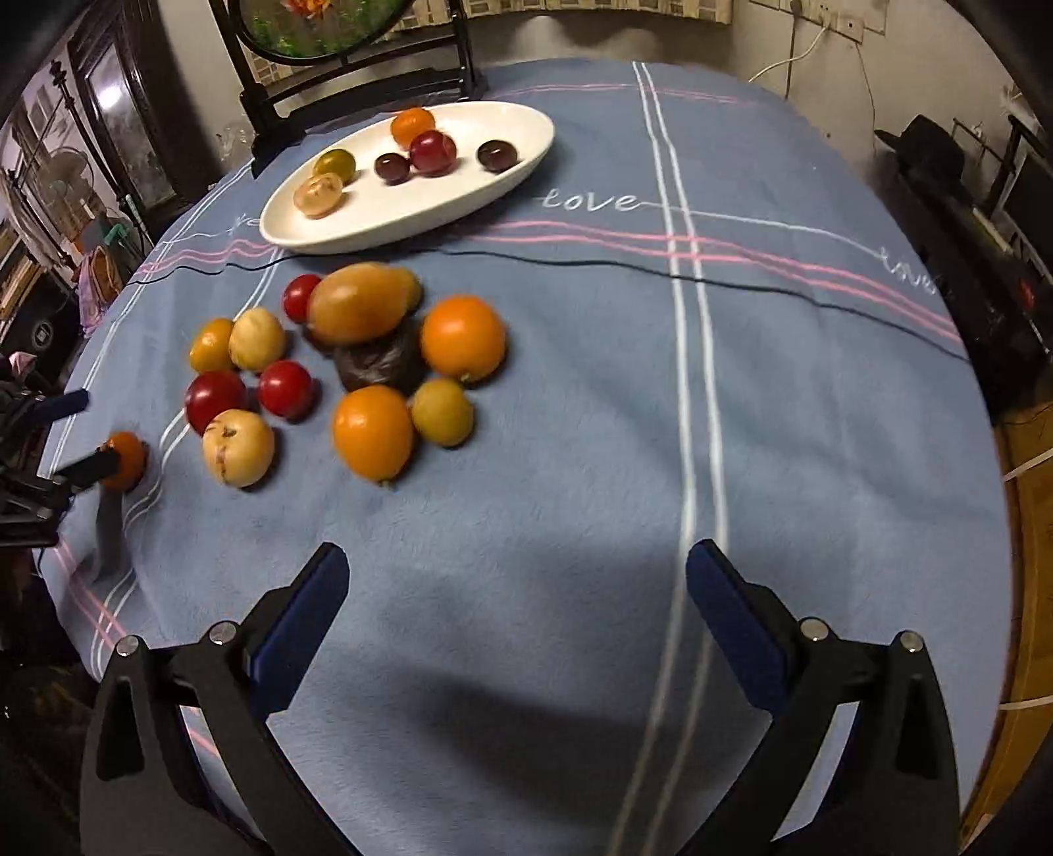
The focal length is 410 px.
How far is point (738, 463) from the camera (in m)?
0.147
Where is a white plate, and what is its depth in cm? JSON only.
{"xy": [436, 206], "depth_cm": 20.6}
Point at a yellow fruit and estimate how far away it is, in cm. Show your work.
Location: (444, 414)
Edge pixels: (423, 384), (460, 443)
Size in pixels = √((460 − 423)² + (443 − 384)²) = 70 px
Actual size ≈ 2.9 cm
Depth = focal length × actual size ÷ size in pixels = 410 × 2.9 ÷ 70 = 17.0 cm
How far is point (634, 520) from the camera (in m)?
0.144
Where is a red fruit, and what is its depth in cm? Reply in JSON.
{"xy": [214, 394], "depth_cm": 17.4}
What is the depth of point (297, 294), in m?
0.209
